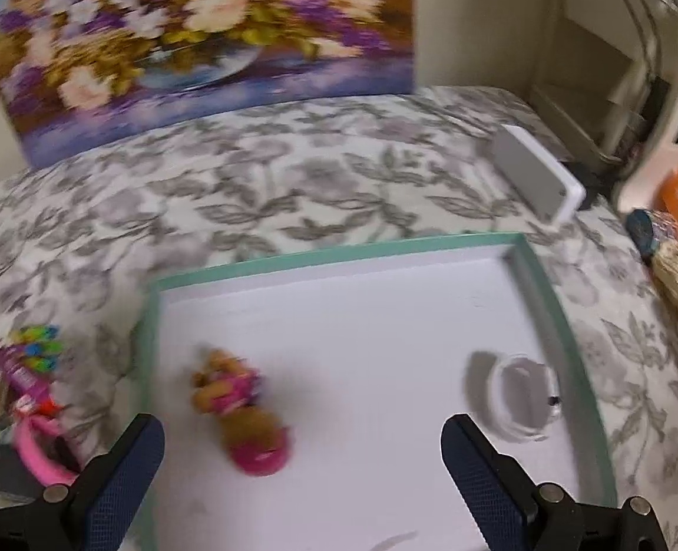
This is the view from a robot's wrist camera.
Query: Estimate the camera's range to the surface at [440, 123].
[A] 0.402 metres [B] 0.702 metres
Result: A
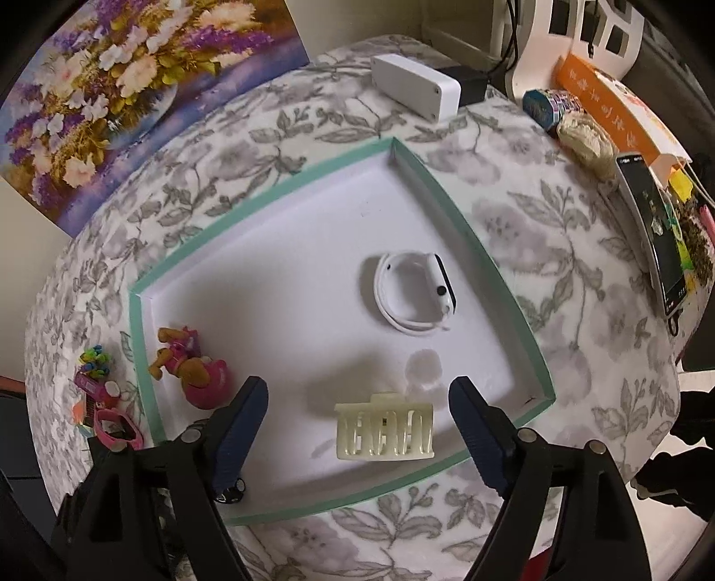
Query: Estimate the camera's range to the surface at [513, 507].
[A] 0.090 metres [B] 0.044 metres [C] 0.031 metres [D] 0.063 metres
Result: B
